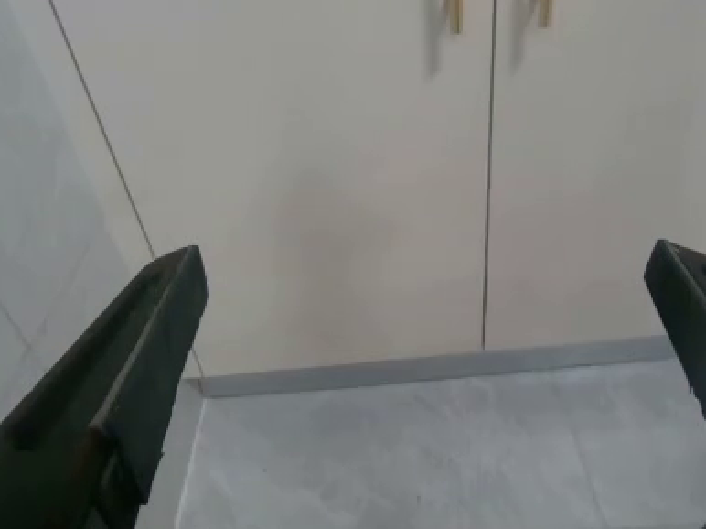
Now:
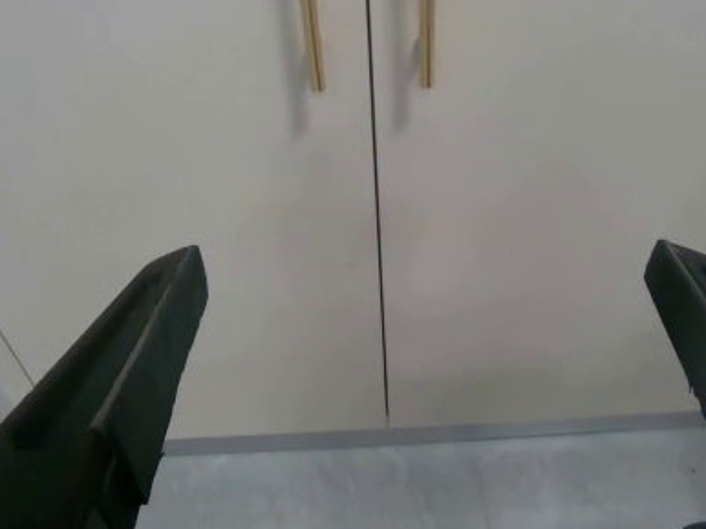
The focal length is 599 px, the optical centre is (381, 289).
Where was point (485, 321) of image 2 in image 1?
[575, 242]
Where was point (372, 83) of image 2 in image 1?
[496, 25]
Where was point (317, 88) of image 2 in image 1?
[455, 31]
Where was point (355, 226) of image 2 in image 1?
[472, 155]
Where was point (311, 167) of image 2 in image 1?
[441, 102]
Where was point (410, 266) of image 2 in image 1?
[515, 191]
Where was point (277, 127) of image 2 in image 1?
[416, 67]
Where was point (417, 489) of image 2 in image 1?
[507, 411]
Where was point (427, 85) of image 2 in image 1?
[545, 24]
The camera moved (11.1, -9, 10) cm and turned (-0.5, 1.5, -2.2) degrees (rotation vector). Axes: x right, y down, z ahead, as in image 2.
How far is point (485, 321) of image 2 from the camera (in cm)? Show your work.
Same point in image 1: (575, 242)
Lens distortion: small
Without the rotation = (575, 242) rotated by (0.5, -1.5, 2.2) degrees = (560, 244)
Disparity in y = 244 - 321 = -77 px
Pixels from centre = 244 - 289 = -45 px
Depth = (focal length * move down - pixels from centre * move ahead) / disparity = (599 * (-9) - (-45) * 10) / (-77) = (-5391 - (-450)) / (-77) = -4941 / (-77) = 64.2 cm
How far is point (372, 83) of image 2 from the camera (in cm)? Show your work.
Same point in image 1: (496, 25)
Lens distortion: small
Without the rotation = (496, 25) rotated by (0.5, -1.5, 2.2) degrees = (490, 24)
Disparity in x = 490 - 372 = 118 px
Pixels from centre = 490 - 381 = 109 px
Depth = (focal length * move right - pixels from centre * move ahead) / disparity = (599 * 11.1 - 109 * 10) / 118 = (6648.9 - 1090) / 118 = 5558.9 / 118 = 47.1 cm
